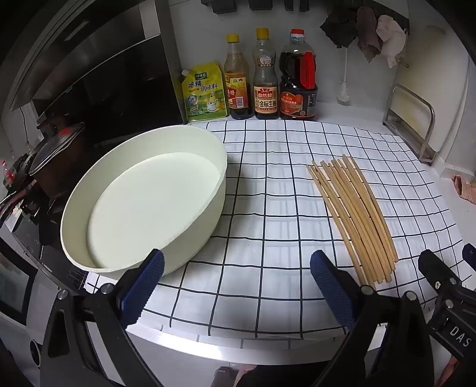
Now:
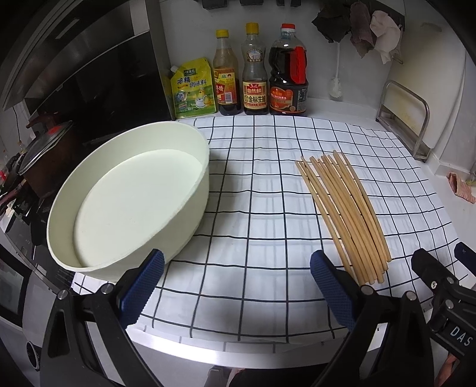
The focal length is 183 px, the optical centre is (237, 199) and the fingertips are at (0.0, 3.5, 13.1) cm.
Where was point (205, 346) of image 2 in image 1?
[222, 343]
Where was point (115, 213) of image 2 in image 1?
[130, 215]
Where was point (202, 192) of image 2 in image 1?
[221, 195]
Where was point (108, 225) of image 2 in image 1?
[123, 227]
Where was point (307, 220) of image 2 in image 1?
[319, 222]
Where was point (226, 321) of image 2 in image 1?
[243, 319]
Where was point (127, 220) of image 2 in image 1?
[143, 222]
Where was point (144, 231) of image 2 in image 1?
[163, 233]
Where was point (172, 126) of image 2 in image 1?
[186, 130]
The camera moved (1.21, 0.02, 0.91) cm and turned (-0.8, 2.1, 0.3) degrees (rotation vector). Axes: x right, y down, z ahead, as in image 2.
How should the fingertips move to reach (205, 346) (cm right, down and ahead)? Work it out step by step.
Match in image 1: (222, 343)
Lens distortion: too large to triangulate
Depth: about 13.6 cm
Right of the camera: about -3.2 cm
Down from the camera: about 14.5 cm
Offset = (right, down, depth) - fingertips = (-3.2, 14.5, 13.6) - (0.0, 3.5, 13.1) = (-3.2, 11.0, 0.5) cm
If I closed now, would that point be between the fingertips? no
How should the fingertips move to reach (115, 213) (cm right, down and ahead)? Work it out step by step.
Match in image 1: (130, 215)
Lens distortion: too large to triangulate
Depth: about 23.7 cm
Right of the camera: about -19.0 cm
Down from the camera: about 2.2 cm
Offset = (right, down, depth) - fingertips = (-19.0, 2.2, 23.7) - (0.0, 3.5, 13.1) = (-19.0, -1.3, 10.6) cm
If I closed now, would that point be between the fingertips? no
